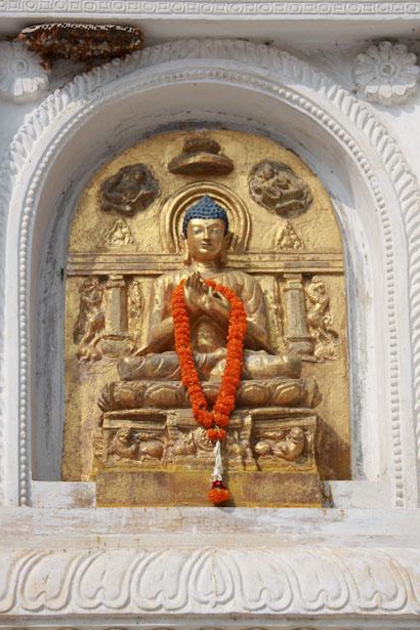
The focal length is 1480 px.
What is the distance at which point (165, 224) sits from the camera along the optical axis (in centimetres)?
890

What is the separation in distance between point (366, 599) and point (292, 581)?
36 cm

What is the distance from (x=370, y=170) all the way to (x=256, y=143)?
0.88 metres

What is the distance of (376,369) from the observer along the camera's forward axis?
8.46 metres

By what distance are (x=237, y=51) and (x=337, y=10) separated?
64cm

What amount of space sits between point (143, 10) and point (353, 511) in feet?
10.2

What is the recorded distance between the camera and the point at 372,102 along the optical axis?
8728 millimetres

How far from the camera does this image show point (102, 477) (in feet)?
26.1

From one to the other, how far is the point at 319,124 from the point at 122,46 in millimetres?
1236

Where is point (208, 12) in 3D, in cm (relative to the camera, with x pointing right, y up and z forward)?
(-1, 175, 857)

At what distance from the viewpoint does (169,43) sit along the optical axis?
345 inches

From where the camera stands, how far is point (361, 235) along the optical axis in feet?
28.8

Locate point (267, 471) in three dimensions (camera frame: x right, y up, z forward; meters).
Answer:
(0.31, -0.85, 7.97)

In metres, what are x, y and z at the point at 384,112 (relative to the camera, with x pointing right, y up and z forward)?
(1.03, 1.19, 8.70)

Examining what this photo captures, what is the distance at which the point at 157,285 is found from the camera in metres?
8.69

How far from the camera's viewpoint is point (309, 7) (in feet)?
28.2

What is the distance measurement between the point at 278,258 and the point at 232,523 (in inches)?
70.7

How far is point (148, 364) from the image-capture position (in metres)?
8.22
